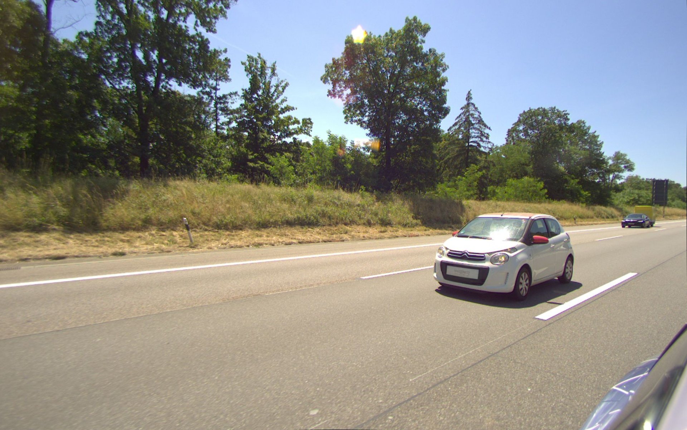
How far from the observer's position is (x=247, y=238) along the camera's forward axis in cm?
1507

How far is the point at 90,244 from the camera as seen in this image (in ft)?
39.0

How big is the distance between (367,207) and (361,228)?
275 centimetres

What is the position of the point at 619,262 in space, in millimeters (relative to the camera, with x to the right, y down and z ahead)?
(8132, 1430, 10275)

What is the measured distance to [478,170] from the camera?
43.2 m

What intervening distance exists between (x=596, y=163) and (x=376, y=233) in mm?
70339

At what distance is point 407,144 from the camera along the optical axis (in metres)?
35.8

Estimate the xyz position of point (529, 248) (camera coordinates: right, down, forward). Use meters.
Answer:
(3.35, 0.63, 6.24)

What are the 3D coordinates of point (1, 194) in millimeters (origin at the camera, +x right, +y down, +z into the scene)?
(-11443, -535, 12068)

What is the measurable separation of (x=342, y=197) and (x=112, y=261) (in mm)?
14129

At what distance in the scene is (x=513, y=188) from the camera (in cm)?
4592

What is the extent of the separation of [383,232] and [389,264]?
1052cm

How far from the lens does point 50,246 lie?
1114cm

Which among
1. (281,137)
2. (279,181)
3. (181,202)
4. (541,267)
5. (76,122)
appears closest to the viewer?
(541,267)

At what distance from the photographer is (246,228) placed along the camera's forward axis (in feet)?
53.4

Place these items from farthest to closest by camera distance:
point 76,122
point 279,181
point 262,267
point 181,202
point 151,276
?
point 279,181 > point 76,122 > point 181,202 > point 262,267 > point 151,276

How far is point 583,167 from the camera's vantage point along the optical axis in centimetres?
7524

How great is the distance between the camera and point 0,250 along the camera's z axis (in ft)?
34.0

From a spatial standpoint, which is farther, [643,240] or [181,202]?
[643,240]

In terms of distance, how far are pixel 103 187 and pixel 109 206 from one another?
126cm

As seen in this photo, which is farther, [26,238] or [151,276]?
[26,238]

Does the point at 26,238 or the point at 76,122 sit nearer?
the point at 26,238

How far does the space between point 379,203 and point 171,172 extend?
1284 centimetres
